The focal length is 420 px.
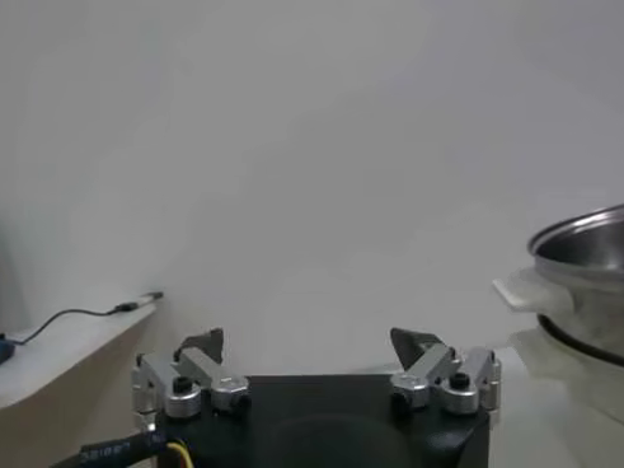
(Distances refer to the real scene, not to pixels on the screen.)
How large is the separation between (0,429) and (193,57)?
32.19 inches

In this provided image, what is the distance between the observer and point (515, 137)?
0.67 m

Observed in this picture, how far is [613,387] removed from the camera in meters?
0.33

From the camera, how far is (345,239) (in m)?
0.71

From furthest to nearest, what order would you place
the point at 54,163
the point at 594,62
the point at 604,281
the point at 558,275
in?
the point at 54,163, the point at 594,62, the point at 558,275, the point at 604,281

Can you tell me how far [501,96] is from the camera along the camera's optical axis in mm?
661

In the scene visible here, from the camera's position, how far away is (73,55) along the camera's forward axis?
710 mm

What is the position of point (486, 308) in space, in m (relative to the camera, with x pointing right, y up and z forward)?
(0.284, -0.122, 0.701)

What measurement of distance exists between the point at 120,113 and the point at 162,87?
9.0cm

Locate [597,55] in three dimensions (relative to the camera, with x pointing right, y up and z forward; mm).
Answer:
(422, 264, 642)

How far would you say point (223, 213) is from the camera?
2.353ft

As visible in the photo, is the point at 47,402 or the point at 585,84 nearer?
the point at 585,84

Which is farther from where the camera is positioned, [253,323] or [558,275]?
[253,323]

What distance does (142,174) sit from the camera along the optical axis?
0.72 meters

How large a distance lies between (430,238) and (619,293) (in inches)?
15.27

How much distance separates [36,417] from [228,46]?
0.79 m

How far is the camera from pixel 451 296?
2.306ft

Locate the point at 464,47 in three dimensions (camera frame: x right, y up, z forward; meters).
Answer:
(0.234, 0.287, 0.660)

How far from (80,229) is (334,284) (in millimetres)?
474

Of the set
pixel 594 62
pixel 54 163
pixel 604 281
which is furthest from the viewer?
pixel 54 163

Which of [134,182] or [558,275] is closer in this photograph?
[558,275]

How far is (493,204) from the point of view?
0.68 meters

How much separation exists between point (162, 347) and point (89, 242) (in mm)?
236
